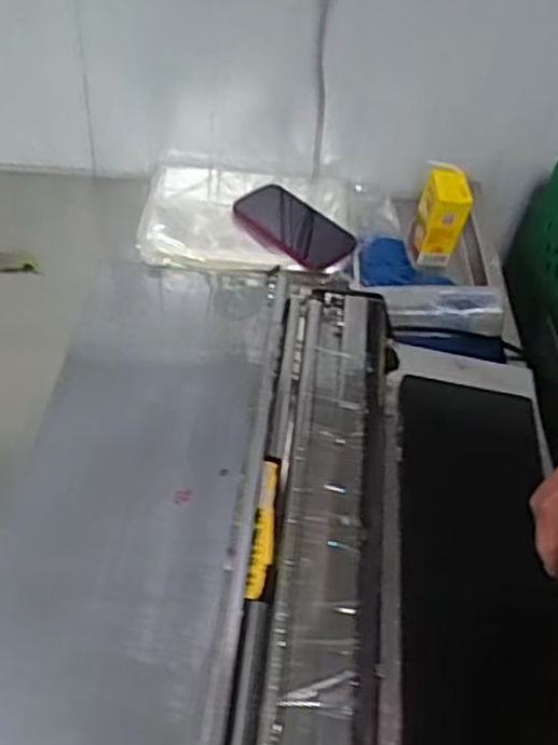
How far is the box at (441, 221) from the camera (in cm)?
98.9
